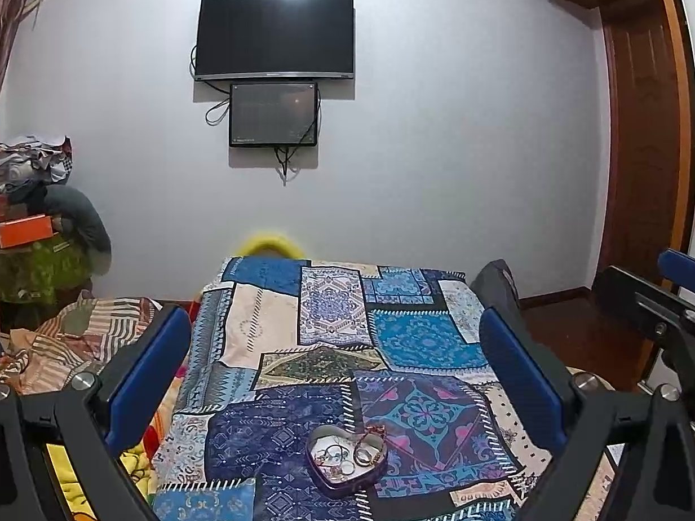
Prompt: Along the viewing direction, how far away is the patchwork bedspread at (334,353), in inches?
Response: about 25.0 in

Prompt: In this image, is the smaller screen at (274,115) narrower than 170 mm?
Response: no

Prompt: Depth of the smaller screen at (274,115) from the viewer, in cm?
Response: about 147.2 cm

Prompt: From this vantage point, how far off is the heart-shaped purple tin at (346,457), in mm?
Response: about 341 mm

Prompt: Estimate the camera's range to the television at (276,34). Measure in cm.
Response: about 141.4 cm

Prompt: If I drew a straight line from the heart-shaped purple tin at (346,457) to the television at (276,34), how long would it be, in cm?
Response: about 155.6 cm

